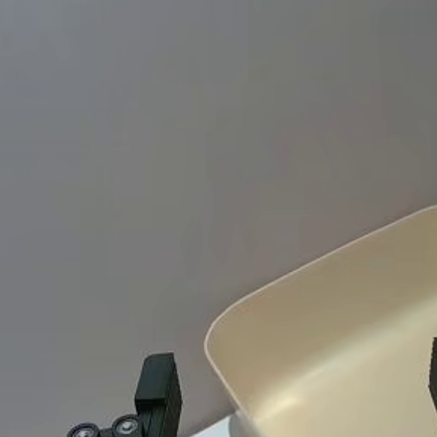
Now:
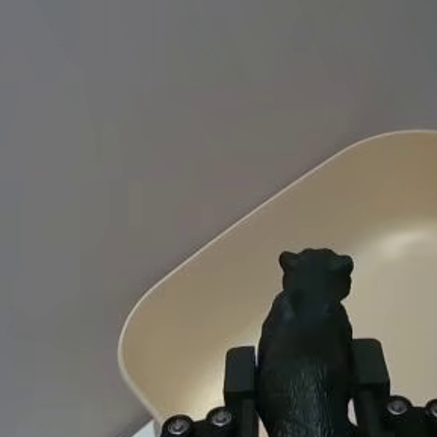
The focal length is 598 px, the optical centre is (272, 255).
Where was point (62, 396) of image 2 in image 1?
hidden
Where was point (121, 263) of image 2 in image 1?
[221, 280]
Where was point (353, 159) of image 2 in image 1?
[421, 223]
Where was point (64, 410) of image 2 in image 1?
hidden
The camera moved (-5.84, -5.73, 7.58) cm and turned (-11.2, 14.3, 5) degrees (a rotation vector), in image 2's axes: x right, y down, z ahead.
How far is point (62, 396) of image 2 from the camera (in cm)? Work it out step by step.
In image 1: hidden, so can't triangulate
Depth ~ 31.3 cm
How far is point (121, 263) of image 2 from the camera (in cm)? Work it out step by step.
In image 1: (221, 280)
Lens distortion: small
Corrected for the turn = (221, 280) rotated by (11.2, -14.3, -5) degrees = (60, 172)
Disparity in y = 172 - 263 = -91 px
Pixels from centre = 172 - 255 = -83 px
Depth = (focal length * move down - pixels from centre * move ahead) / disparity = (598 * (-5.73) - (-83) * 7.58) / (-91) = (-3426.54 - (-629.14)) / (-91) = -2797.4 / (-91) = 30.7 cm
